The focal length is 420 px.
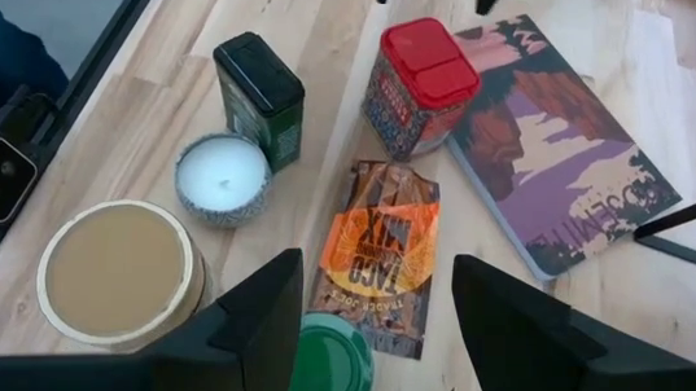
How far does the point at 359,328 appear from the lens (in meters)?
0.271

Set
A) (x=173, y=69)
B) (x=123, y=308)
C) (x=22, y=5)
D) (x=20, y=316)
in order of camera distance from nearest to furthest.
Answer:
1. (x=123, y=308)
2. (x=20, y=316)
3. (x=173, y=69)
4. (x=22, y=5)

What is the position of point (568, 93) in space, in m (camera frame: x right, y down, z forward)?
(0.195, -0.090, 0.372)

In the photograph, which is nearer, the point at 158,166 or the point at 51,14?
the point at 158,166

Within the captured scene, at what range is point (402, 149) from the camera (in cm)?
30.9

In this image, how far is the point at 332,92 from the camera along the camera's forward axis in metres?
0.345

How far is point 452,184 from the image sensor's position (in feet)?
1.071

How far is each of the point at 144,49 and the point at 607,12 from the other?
0.449m

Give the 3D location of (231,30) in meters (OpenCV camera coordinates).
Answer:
(-0.100, -0.141, 0.356)

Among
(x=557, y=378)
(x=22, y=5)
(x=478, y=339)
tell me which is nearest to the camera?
(x=557, y=378)

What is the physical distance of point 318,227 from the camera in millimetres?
297

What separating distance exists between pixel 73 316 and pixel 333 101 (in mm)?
242

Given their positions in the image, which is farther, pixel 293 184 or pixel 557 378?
pixel 293 184

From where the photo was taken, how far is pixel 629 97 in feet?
1.279

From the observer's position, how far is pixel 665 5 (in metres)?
0.451

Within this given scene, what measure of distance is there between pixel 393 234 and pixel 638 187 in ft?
0.700

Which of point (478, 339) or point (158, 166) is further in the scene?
point (158, 166)

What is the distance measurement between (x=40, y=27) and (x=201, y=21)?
119.4 cm

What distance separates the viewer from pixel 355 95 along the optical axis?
0.347 m

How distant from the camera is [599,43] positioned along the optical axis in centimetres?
41.4

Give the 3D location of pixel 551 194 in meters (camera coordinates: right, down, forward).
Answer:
(0.158, -0.001, 0.326)

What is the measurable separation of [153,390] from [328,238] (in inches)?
10.00

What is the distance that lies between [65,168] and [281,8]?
22.1cm
